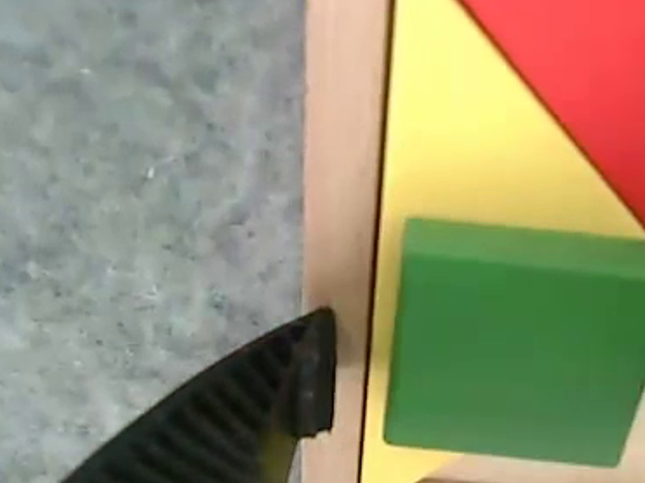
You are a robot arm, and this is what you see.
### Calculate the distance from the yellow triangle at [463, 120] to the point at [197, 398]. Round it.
5 centimetres

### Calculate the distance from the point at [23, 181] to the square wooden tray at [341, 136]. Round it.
5 centimetres

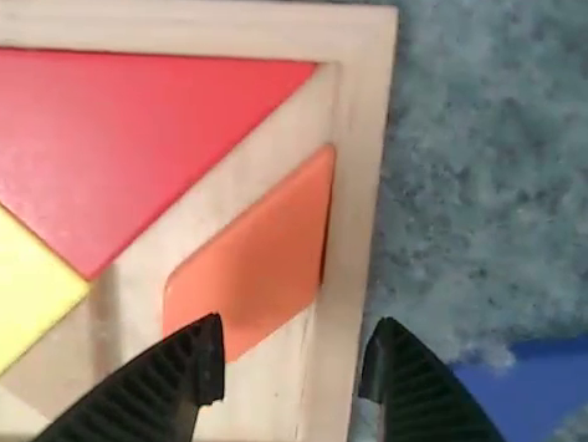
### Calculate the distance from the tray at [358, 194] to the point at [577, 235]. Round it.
5 centimetres

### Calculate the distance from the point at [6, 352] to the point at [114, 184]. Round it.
5 centimetres

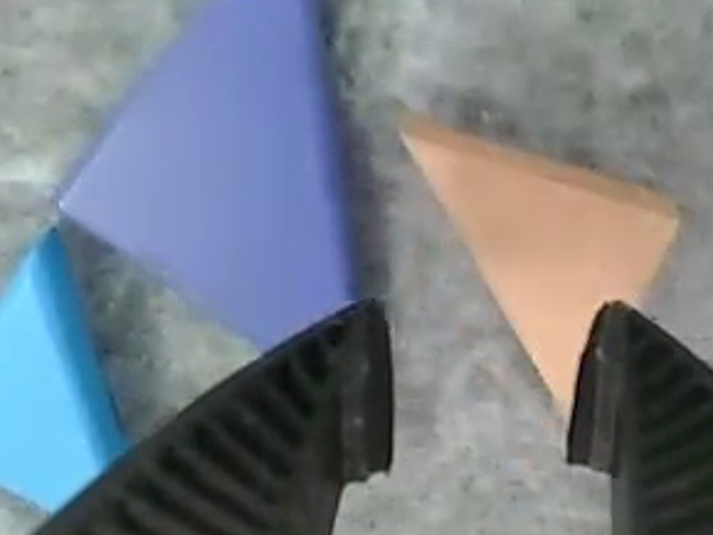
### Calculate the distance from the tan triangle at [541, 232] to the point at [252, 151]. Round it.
4 centimetres

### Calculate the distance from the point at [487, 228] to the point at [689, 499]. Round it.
5 centimetres

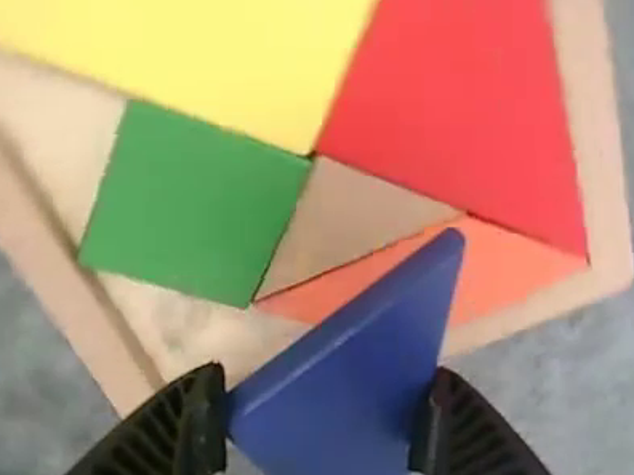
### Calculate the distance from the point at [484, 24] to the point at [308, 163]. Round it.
5 centimetres

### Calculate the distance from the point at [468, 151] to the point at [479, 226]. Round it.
2 centimetres

